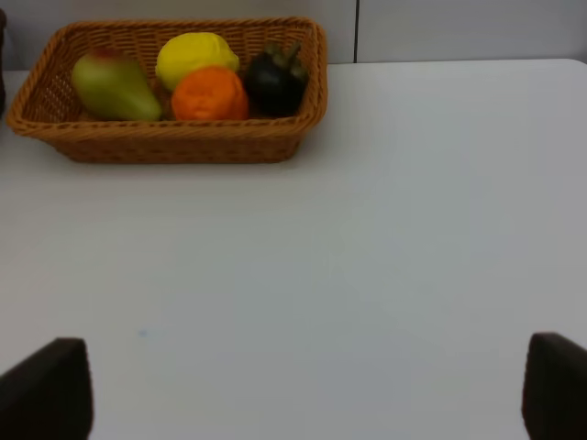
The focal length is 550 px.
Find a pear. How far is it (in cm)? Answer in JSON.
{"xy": [108, 82], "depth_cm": 54.2}
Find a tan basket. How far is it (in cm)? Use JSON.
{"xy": [46, 112], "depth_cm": 54.9}
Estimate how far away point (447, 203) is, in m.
0.50
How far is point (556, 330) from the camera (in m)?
0.41
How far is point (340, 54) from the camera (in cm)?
65.6
